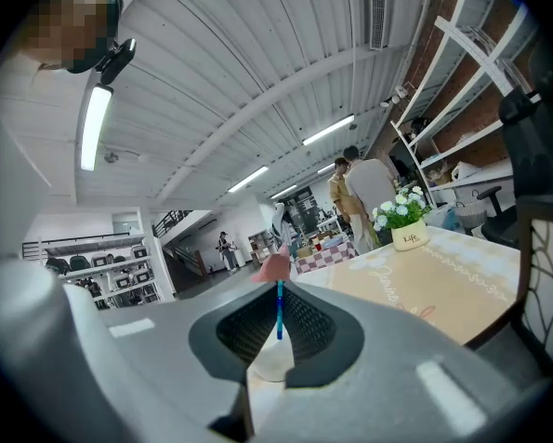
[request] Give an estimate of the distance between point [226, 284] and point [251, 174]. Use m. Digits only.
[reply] 2.94
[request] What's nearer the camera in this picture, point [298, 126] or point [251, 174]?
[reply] point [298, 126]
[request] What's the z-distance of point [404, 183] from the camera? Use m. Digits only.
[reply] 2.73
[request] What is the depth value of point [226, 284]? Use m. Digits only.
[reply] 3.58
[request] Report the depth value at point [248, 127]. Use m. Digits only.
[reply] 2.16
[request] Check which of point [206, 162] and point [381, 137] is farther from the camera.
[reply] point [381, 137]
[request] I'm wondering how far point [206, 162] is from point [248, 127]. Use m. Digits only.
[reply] 1.18
